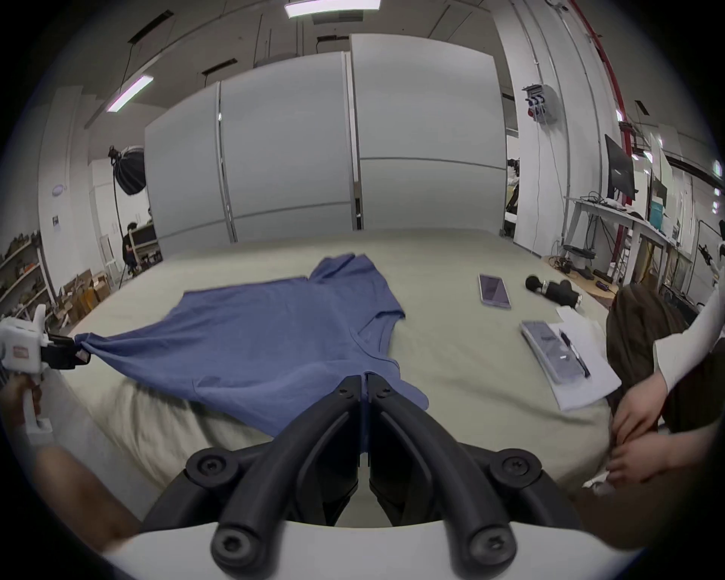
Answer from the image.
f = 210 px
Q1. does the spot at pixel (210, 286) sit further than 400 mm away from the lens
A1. Yep

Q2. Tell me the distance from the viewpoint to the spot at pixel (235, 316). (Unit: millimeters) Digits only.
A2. 418

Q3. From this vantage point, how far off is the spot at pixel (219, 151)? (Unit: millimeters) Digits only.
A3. 1178

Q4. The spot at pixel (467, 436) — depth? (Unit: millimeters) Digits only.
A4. 200

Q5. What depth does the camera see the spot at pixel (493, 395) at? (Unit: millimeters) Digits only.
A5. 242

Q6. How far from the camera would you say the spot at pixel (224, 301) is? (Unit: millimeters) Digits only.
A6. 480

